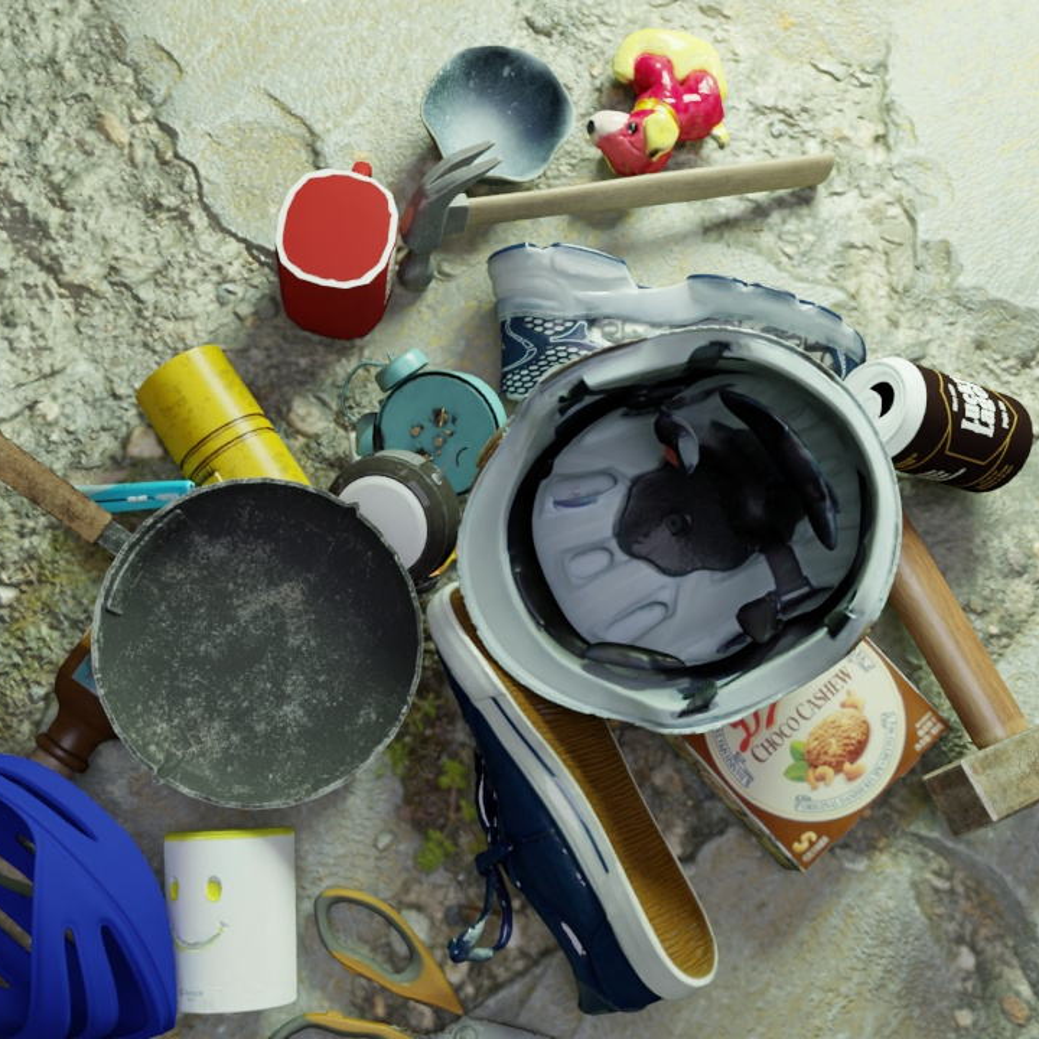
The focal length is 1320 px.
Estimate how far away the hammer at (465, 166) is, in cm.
95.0
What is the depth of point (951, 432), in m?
0.86
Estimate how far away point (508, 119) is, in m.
0.94
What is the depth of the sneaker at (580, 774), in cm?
85.8
